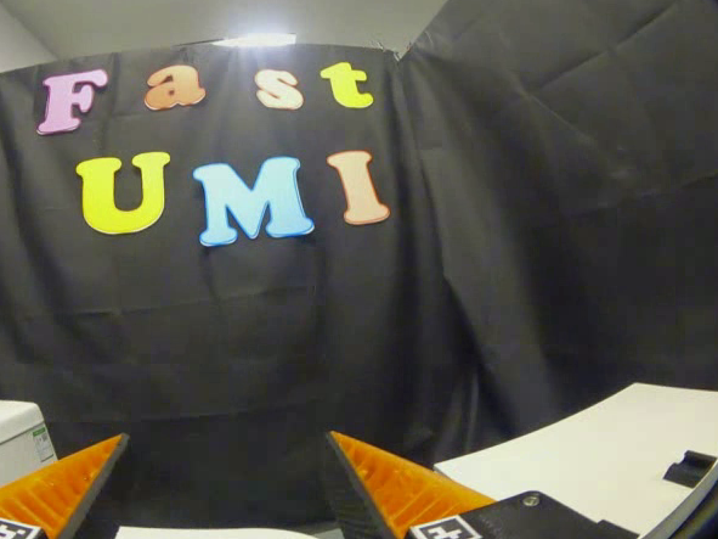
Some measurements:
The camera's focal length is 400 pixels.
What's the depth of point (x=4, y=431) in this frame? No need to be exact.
About 32 cm.

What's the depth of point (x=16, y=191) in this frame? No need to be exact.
About 91 cm.

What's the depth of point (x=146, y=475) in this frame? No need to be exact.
About 86 cm.

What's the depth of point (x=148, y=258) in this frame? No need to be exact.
About 102 cm.

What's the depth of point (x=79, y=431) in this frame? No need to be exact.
About 82 cm.

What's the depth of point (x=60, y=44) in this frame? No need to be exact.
About 206 cm.

